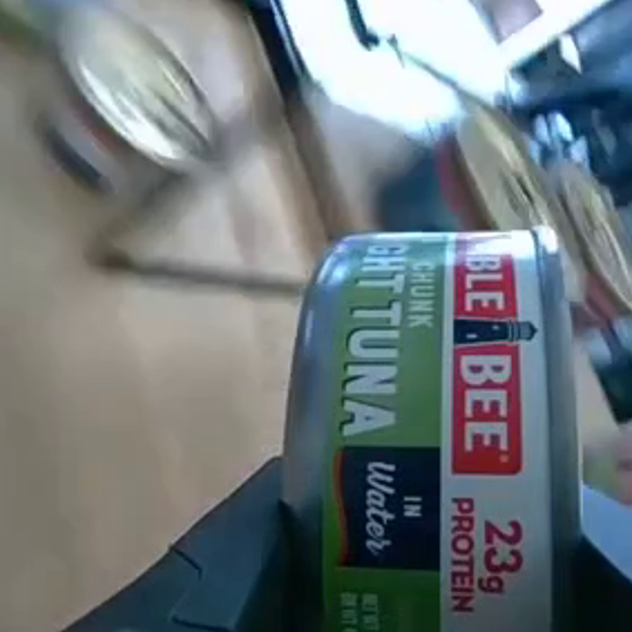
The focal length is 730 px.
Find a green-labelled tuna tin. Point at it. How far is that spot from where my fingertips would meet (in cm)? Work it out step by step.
Where the fingertips would meet: pixel (417, 491), depth ≈ 10.9 cm
Green-labelled tuna tin: pixel (434, 523), depth ≈ 8.0 cm
Ahead = object depth - fingertip depth = 8.0 - 10.9 = -2.9 cm
Right of the fingertips ≈ -0.1 cm
Down from the fingertips ≈ -0.1 cm
Distance = sqrt(ahead^2 + right^2 + down^2) = sqrt((-2.9)^2 + (-0.1)^2 + (-0.1)^2) = 2.9 cm
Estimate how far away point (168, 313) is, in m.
0.378
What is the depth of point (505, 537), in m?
0.079
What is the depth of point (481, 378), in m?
0.083
